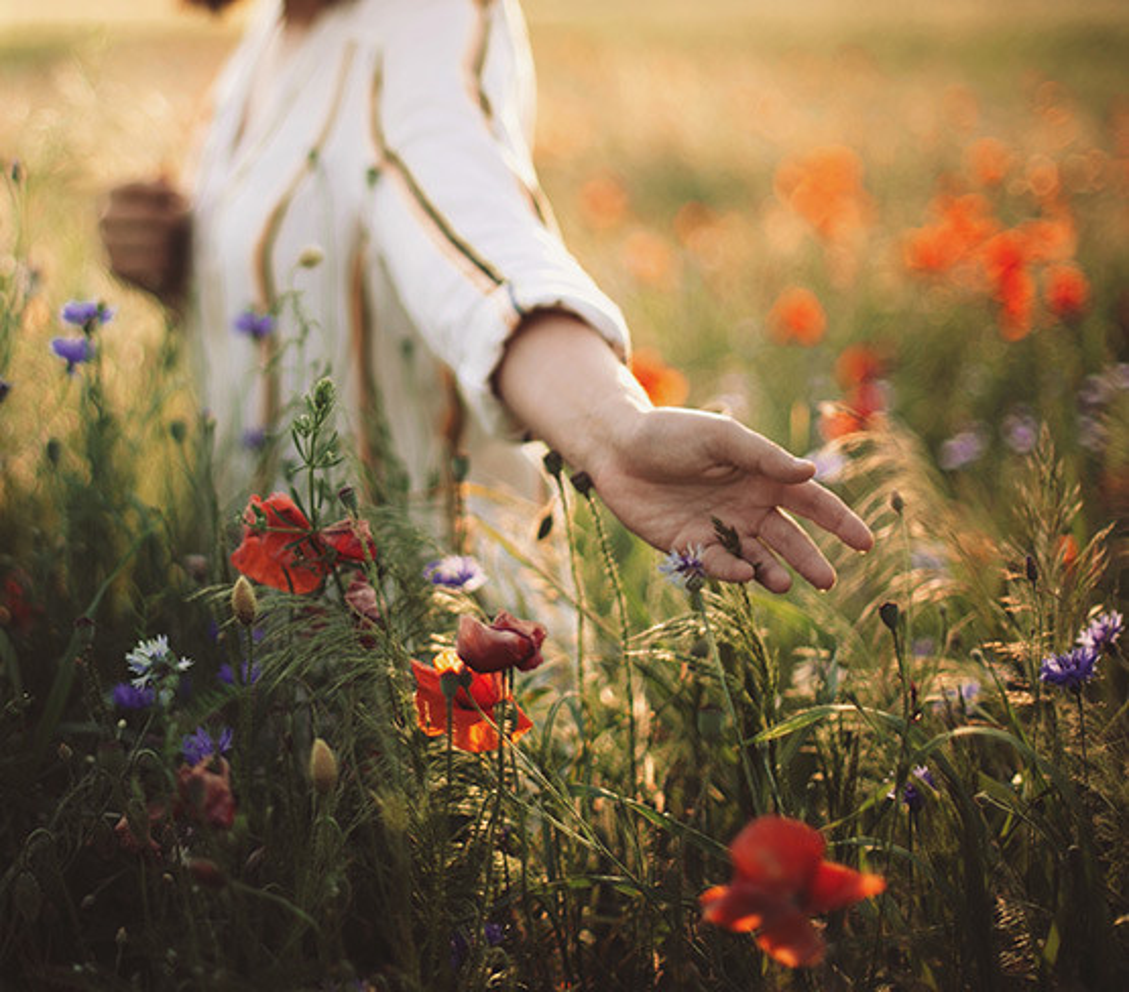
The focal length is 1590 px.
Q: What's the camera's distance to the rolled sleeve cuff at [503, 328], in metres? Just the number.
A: 1.075
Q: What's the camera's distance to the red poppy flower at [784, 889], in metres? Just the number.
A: 0.725
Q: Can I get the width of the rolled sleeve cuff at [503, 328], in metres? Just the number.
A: 0.114
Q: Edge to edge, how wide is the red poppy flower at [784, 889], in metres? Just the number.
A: 0.068
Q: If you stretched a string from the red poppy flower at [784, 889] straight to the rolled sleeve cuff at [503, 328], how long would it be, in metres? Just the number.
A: 0.478
